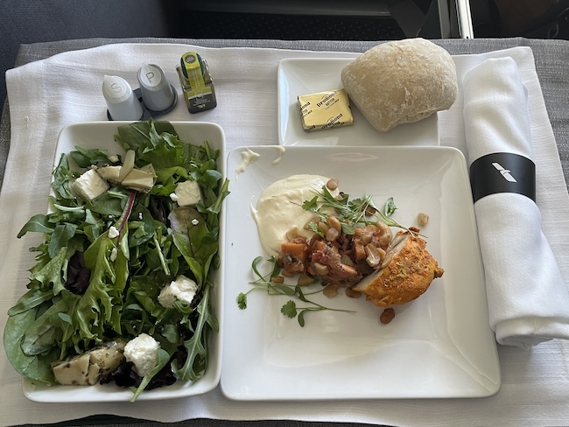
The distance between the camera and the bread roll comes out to 600 mm.
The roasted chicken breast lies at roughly 542 mm from the camera.
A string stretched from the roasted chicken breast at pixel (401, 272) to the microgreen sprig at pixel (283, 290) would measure 89 mm.
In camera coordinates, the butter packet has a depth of 626 mm.
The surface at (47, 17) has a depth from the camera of 694 mm.
